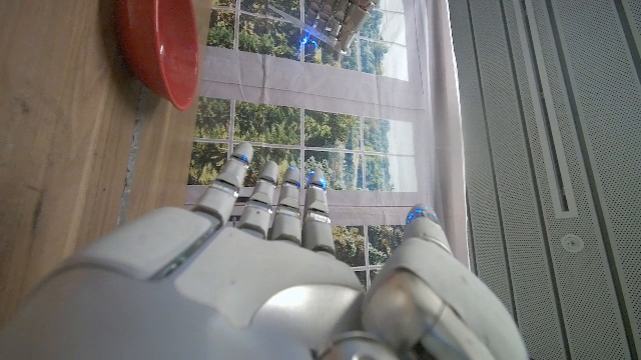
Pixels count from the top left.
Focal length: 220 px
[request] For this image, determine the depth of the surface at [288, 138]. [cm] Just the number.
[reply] 65.2
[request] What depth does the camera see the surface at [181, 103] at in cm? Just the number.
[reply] 32.9
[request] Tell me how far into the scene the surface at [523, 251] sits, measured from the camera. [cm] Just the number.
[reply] 117.3
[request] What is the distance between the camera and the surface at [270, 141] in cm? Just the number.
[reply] 63.6
